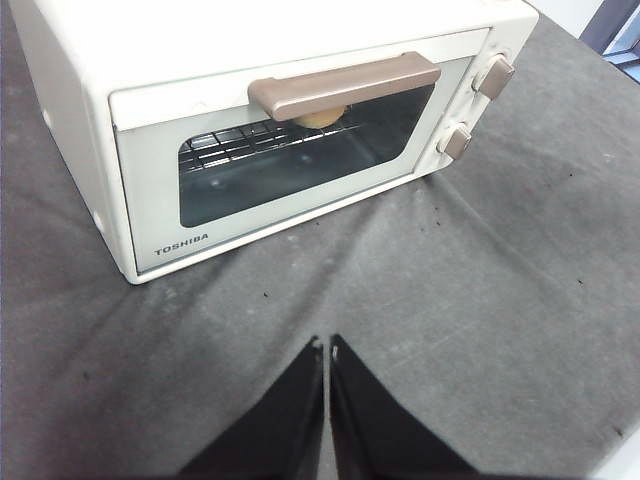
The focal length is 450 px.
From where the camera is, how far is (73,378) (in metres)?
0.321

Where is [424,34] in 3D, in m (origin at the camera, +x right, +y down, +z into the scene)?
(0.068, -0.145, 0.320)

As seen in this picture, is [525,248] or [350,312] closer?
[350,312]

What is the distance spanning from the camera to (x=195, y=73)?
23.8 centimetres

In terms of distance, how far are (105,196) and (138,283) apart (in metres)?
0.093

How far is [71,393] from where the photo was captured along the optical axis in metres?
0.316

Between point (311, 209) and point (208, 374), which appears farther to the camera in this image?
point (311, 209)

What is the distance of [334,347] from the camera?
108 mm

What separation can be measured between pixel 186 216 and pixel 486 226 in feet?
1.107

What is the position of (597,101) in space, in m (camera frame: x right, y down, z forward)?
(0.451, -0.233, 0.762)

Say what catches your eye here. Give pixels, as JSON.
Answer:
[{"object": "oven", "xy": [251, 131]}]

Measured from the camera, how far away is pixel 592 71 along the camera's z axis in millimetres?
828

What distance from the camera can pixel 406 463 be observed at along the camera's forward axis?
0.067 meters

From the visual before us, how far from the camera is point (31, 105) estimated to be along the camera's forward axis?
1.551 ft

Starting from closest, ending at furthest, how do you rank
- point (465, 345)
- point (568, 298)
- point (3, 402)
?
1. point (3, 402)
2. point (465, 345)
3. point (568, 298)

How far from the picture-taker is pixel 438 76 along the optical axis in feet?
1.062

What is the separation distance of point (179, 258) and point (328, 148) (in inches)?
7.84

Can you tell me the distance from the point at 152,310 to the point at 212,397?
0.286ft
